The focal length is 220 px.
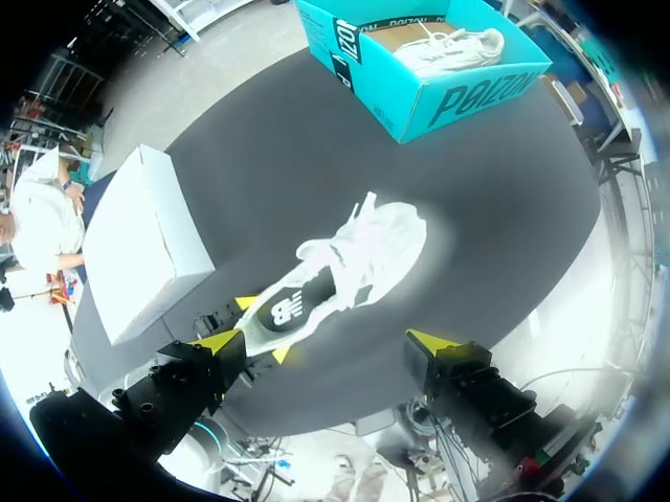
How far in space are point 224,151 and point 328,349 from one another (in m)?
0.397

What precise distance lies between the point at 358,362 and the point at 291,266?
195 mm

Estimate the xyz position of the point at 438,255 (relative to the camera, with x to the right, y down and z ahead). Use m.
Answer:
(0.169, 0.003, 0.311)

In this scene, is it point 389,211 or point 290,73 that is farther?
point 290,73

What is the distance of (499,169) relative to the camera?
0.285m

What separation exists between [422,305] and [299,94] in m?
0.419

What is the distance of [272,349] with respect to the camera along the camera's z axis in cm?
28.5

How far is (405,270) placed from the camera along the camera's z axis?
278 mm

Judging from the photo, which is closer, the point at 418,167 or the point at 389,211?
the point at 389,211

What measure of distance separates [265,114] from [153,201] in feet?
0.810

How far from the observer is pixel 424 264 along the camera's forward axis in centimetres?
31.4

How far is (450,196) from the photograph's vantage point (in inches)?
11.91

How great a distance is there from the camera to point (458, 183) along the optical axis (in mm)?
299

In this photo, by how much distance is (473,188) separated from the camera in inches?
11.65

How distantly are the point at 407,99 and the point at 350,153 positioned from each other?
0.452 ft

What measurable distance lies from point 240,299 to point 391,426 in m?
0.992

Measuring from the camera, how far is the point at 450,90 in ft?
0.585

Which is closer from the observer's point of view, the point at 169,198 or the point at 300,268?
the point at 300,268

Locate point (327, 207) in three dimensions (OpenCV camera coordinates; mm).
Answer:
(-1, -69, 328)

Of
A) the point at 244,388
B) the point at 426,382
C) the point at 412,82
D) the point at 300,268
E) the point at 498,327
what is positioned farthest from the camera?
the point at 244,388

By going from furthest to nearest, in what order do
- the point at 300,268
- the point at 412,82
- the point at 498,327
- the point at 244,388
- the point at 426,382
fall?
the point at 244,388, the point at 498,327, the point at 300,268, the point at 412,82, the point at 426,382

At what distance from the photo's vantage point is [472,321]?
0.307 meters

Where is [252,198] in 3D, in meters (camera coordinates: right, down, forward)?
(-0.124, -0.091, 0.342)
